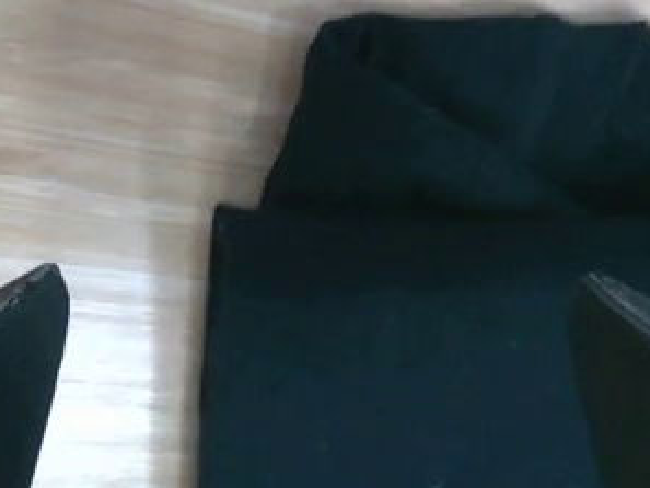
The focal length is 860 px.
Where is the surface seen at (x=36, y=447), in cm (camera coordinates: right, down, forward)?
(-4.5, 3.2, 13.7)

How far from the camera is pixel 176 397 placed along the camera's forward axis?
204 millimetres

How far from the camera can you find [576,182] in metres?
0.220

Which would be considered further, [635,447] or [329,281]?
[329,281]

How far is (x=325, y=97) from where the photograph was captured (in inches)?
7.29

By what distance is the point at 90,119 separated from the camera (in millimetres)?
176

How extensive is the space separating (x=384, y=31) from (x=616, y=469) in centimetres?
10.5

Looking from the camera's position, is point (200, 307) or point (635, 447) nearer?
point (635, 447)

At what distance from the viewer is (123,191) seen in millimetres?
184

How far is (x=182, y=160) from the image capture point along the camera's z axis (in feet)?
0.609

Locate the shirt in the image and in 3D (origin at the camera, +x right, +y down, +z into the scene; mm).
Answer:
(517, 373), at (49, 32, 219)

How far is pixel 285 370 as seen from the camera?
0.203m

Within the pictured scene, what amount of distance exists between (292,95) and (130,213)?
0.044 metres

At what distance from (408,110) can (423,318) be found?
0.050 m

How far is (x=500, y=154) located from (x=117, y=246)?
90 millimetres

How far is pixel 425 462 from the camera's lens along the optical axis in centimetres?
22.1

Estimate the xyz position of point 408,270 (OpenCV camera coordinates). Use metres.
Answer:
(0.019, 0.006, 0.198)
